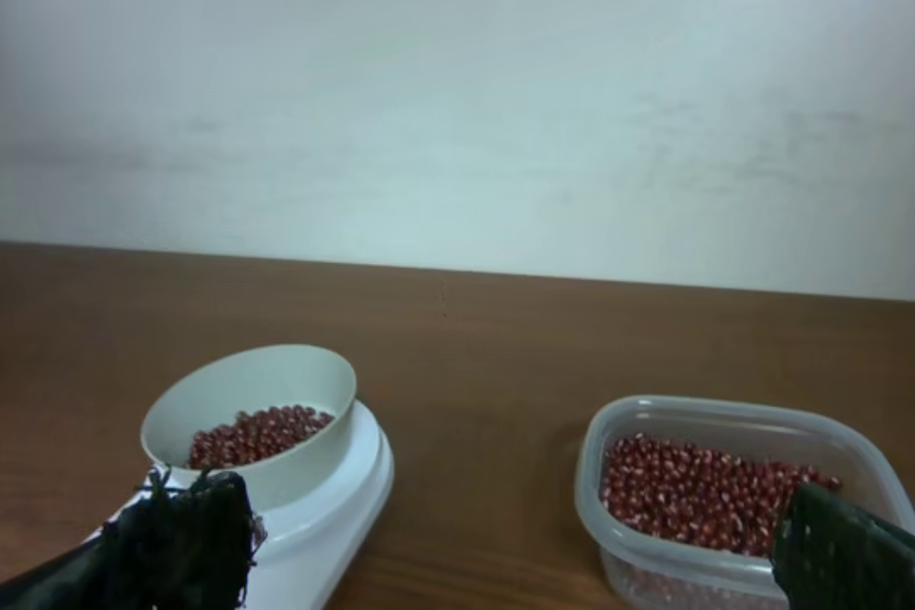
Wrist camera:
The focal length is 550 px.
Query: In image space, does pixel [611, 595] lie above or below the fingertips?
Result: below
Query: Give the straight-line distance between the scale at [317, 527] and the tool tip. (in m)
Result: 0.265
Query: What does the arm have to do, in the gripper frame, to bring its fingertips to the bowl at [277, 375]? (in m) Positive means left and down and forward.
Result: 0.172, 0.132, 0.253
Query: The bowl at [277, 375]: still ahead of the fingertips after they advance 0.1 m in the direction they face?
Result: yes
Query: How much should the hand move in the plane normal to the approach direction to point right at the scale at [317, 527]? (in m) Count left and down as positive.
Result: 0.118, 0.175
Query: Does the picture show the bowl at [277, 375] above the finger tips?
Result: yes
